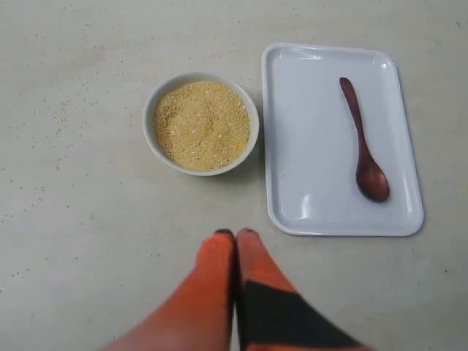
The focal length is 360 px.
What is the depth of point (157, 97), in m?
0.404
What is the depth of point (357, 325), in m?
0.398
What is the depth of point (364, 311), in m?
0.404
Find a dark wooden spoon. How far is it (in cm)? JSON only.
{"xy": [362, 142], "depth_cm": 46.0}
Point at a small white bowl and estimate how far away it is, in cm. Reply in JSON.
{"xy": [150, 110], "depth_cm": 39.5}
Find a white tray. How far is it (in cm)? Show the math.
Location: (307, 146)
Edges: (265, 142), (410, 137)
Apparent size = sqrt((410 - 265)^2 + (142 - 137)^2) = 145 px
True size ≈ 19.4 cm
Depth = focal length * true size / apparent size = 360 * 19.4 / 145 = 48.2 cm
